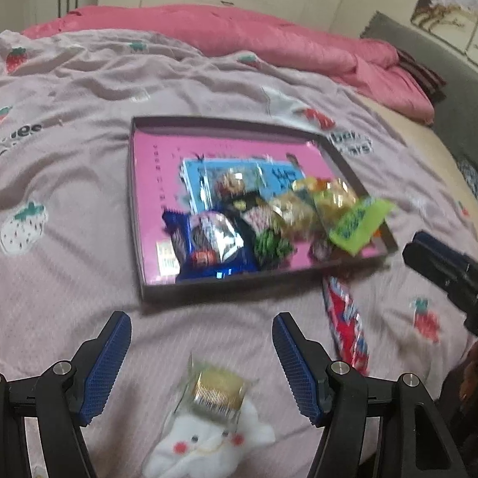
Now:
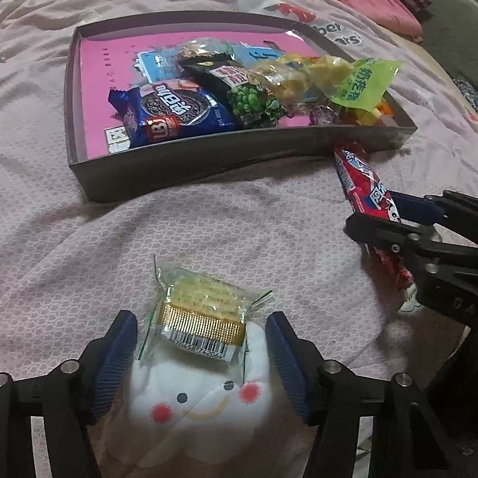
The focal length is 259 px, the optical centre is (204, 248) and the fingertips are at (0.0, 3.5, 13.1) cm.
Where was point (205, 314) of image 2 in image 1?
[220, 391]
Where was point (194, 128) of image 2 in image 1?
[225, 265]
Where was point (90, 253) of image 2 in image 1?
[145, 341]
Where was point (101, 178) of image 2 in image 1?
[158, 294]
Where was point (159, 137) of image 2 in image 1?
[201, 268]
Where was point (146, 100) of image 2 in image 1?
[194, 233]
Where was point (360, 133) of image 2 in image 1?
[346, 264]
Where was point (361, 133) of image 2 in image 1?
[346, 264]
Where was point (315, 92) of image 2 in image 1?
[318, 224]
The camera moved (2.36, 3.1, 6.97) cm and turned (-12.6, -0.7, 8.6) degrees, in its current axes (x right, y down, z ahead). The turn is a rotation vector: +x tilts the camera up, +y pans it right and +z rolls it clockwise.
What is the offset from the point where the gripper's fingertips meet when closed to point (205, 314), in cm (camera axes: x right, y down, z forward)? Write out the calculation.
In image 1: (220, 391)
Lens distortion: too large to triangulate
Depth by eye ≈ 10.2 cm
Right of the camera = (x - centre x) * depth / focal length = (205 - 204) * 10.2 / 259 = 0.0 cm
Down from the camera = (y - centre y) * depth / focal length = (314 - 248) * 10.2 / 259 = 2.6 cm
Offset = (right, down, depth) - fingertips = (0.0, 2.6, 10.2) - (0.0, 3.5, 13.1) = (0.0, -0.9, -2.9) cm
Between the fingers? maybe
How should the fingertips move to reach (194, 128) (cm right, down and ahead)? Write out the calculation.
In image 1: (225, 265)
Lens distortion: too large to triangulate
Depth by eye ≈ 13.3 cm
Right of the camera ≈ -0.6 cm
Down from the camera ≈ -6.7 cm
Offset = (right, down, depth) - fingertips = (-0.6, -6.7, 13.3) - (0.0, 3.5, 13.1) = (-0.6, -10.2, 0.2) cm
Between the fingers? no
